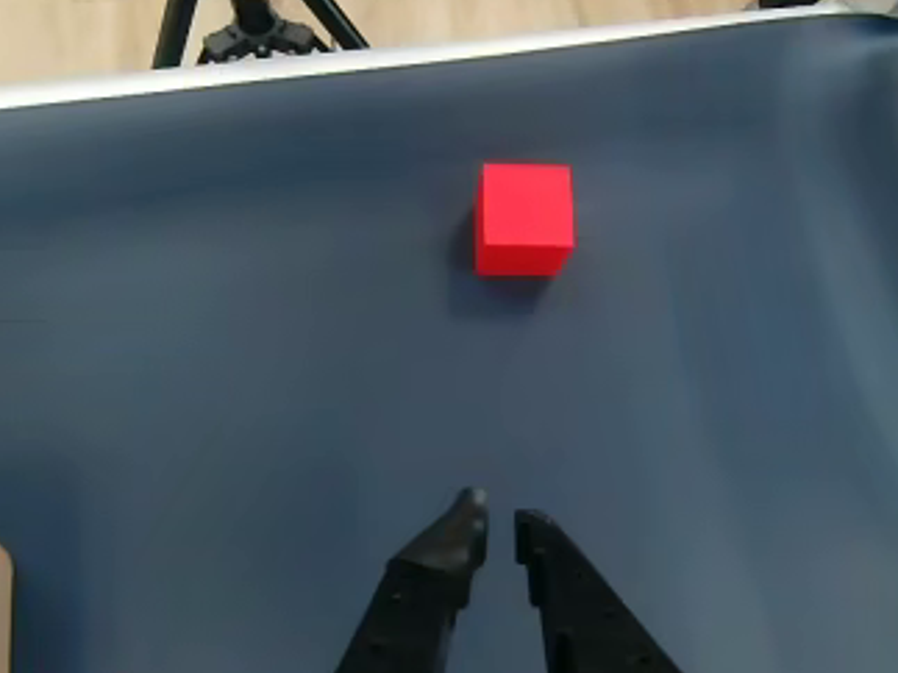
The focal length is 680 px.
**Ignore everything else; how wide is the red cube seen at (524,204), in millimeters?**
33 mm

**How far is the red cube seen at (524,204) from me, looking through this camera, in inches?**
9.4 in

